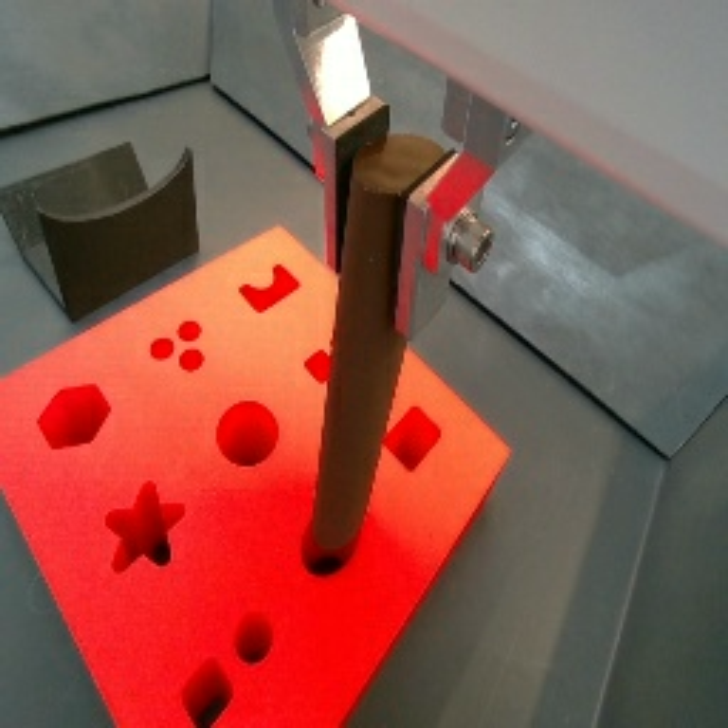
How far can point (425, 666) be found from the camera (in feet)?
0.84

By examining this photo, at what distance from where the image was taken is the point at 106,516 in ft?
0.72

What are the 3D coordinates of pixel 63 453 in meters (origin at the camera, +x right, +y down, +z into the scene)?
(-0.155, 0.034, 0.234)

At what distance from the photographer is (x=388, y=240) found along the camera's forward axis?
0.420 feet

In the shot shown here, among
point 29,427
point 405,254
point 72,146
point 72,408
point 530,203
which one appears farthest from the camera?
point 72,146

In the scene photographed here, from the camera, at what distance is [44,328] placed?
33.8cm

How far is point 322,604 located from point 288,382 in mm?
109

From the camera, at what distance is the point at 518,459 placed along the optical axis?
1.142ft

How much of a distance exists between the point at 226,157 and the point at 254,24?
0.16m

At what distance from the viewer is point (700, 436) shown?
356mm

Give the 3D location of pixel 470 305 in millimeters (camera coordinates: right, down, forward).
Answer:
(114, -45, 440)

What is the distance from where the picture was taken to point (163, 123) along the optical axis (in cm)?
52.5

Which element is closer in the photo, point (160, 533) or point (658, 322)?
point (160, 533)

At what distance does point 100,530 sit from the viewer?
21.7cm

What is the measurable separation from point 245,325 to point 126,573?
140mm

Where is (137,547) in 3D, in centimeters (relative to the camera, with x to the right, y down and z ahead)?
(-11.8, 7.4, 24.1)

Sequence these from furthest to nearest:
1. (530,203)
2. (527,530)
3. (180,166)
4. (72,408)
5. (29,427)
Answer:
(530,203), (180,166), (527,530), (72,408), (29,427)

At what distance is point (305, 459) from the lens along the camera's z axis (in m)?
0.26

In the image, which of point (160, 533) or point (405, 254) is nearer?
point (405, 254)

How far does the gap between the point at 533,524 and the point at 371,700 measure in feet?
0.50

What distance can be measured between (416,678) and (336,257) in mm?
195

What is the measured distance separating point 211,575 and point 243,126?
45.8cm

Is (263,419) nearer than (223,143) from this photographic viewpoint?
Yes
